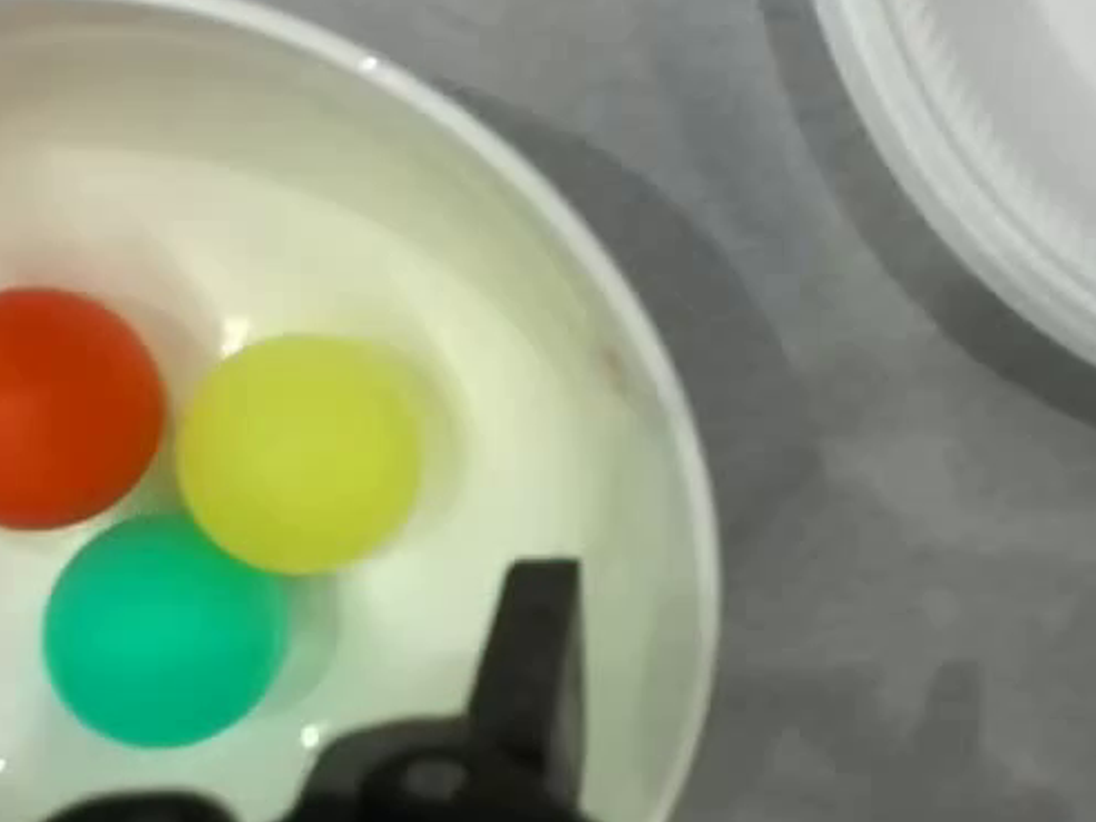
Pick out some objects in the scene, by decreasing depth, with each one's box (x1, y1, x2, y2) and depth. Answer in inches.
1. green ball: [42, 515, 287, 748]; 10.6 in
2. yellow ball: [176, 334, 421, 575]; 10.5 in

